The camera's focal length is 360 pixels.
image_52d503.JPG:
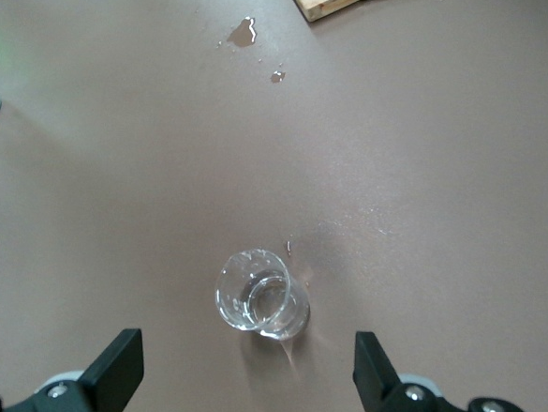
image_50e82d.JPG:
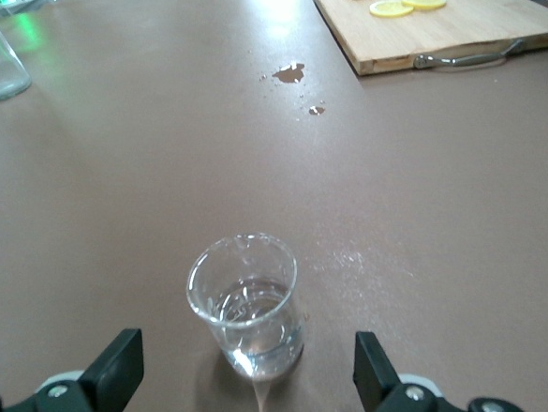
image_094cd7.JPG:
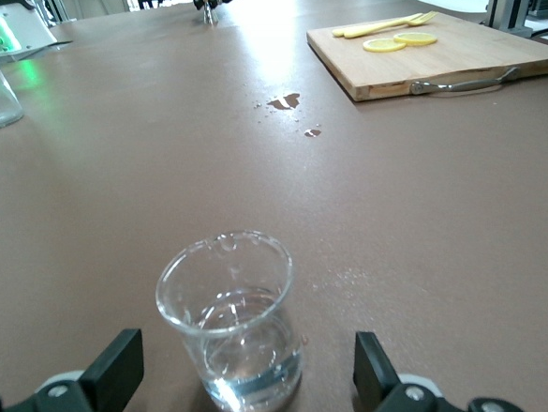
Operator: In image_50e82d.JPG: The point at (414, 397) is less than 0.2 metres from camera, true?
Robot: yes
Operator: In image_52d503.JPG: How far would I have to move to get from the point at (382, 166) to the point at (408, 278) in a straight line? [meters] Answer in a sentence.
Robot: The direct distance between the point at (382, 166) and the point at (408, 278) works out to 0.093 metres.
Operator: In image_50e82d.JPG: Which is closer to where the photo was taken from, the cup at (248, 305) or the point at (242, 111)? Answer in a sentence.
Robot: Between the point at (242, 111) and the cup at (248, 305), the nearer to the camera turns out to be the cup at (248, 305).
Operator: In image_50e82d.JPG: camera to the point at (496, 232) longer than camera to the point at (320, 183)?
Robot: no
